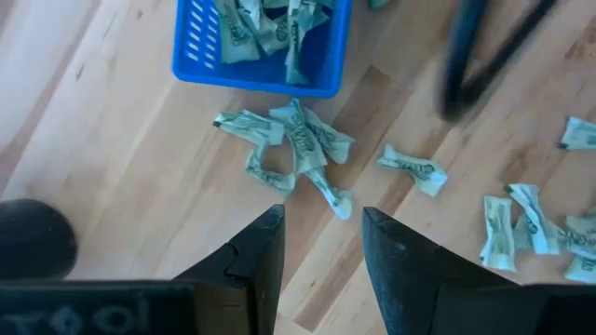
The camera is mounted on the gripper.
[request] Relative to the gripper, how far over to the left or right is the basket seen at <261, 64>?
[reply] Lining my fingers up with the basket seen at <261, 64> takes a sideways move of 44 mm to the left.
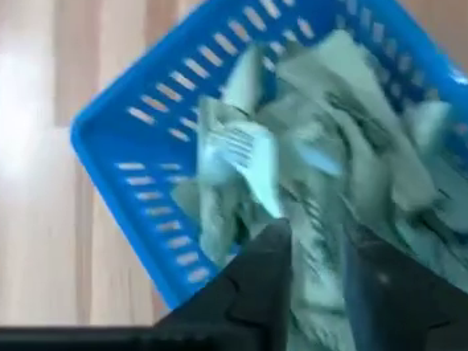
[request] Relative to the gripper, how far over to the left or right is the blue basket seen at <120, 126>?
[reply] Lining my fingers up with the blue basket seen at <120, 126> takes a sideways move of 69 mm to the left.
